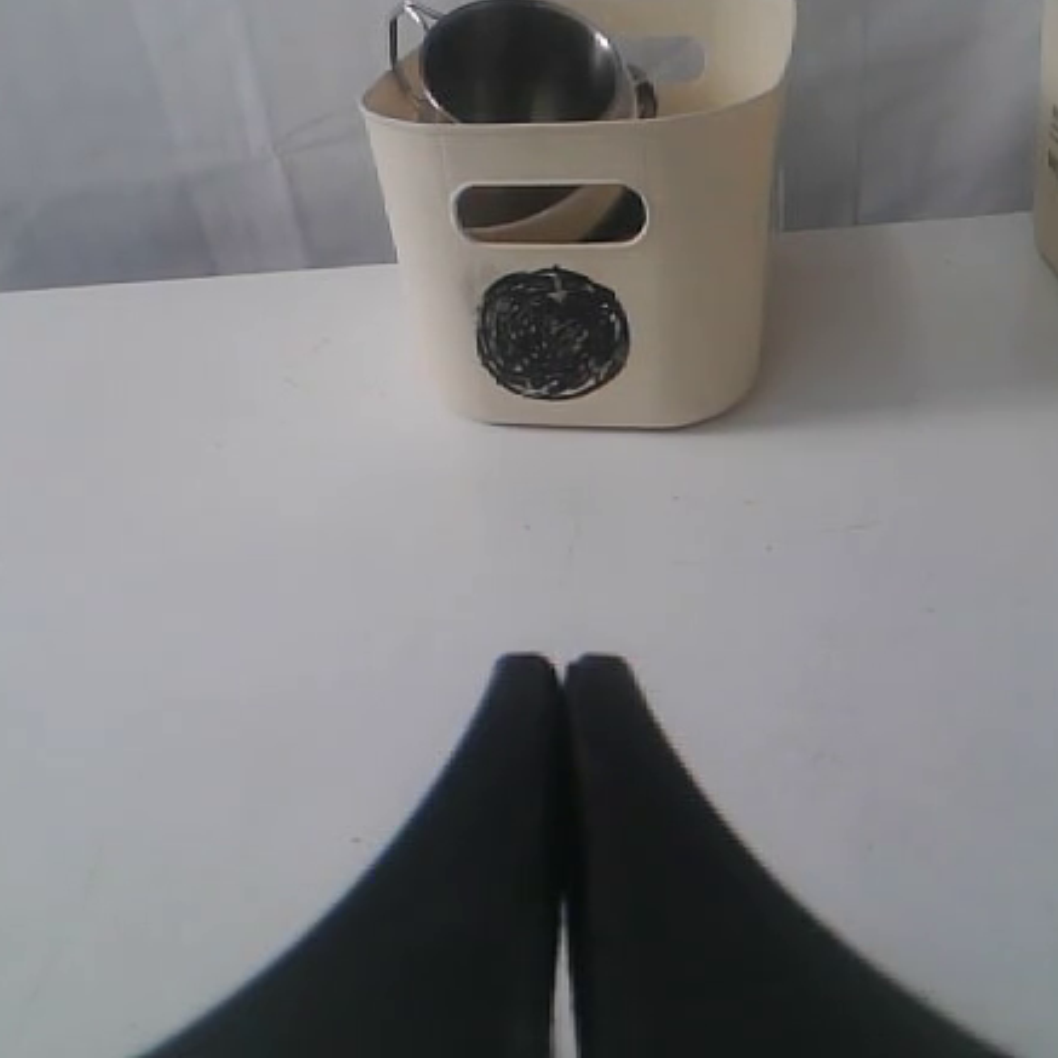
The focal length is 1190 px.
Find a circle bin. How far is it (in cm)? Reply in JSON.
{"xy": [633, 332], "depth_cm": 49.2}
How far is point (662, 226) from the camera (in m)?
0.462
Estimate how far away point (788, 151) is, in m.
0.762
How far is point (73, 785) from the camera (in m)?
0.371
